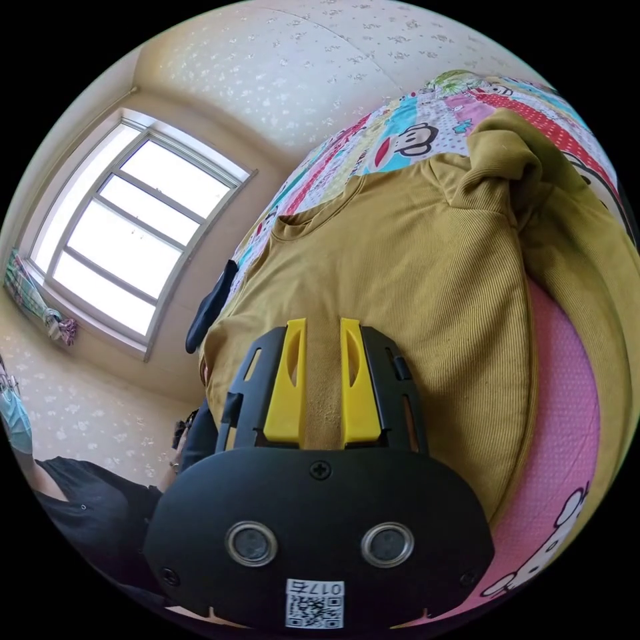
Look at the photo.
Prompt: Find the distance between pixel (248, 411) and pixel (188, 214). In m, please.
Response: I'd say 2.05m.

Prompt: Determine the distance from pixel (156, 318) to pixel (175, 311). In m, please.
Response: 0.20m

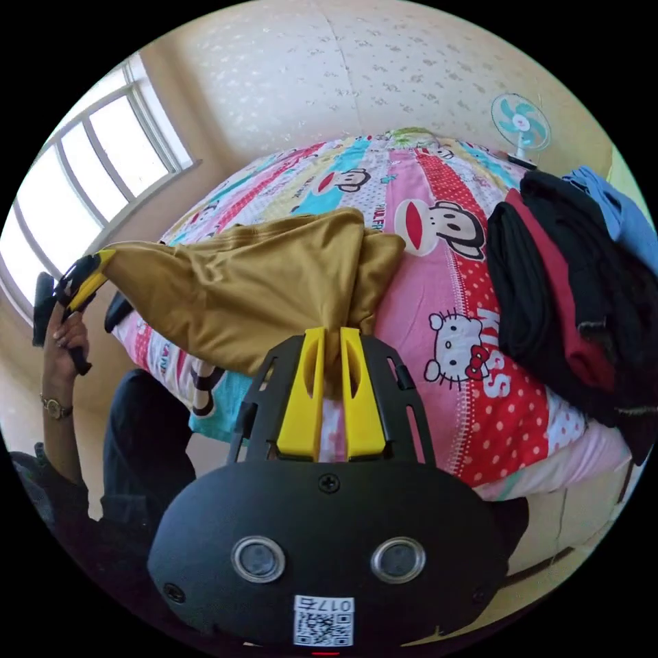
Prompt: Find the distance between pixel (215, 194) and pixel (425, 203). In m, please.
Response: I'd say 1.22m.

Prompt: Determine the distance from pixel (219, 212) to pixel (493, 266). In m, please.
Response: 0.93m

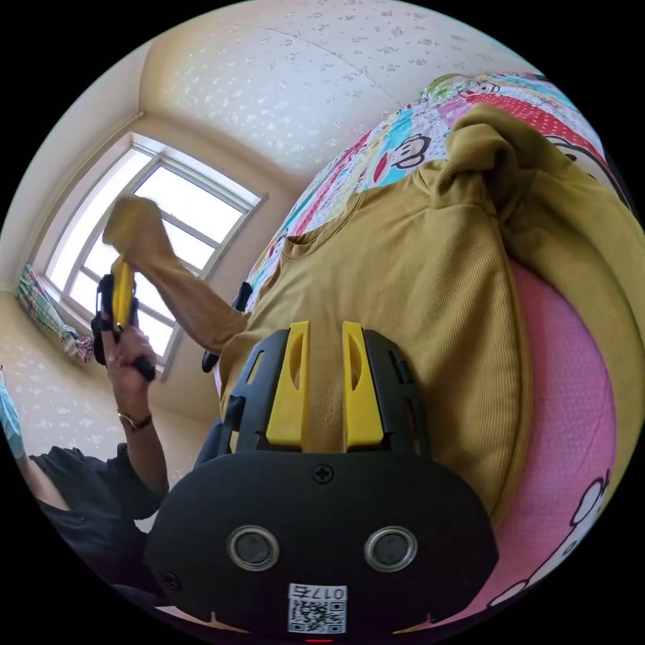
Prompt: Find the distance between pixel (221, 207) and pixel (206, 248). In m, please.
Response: I'd say 0.52m.

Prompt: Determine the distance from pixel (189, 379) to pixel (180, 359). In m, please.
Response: 0.20m

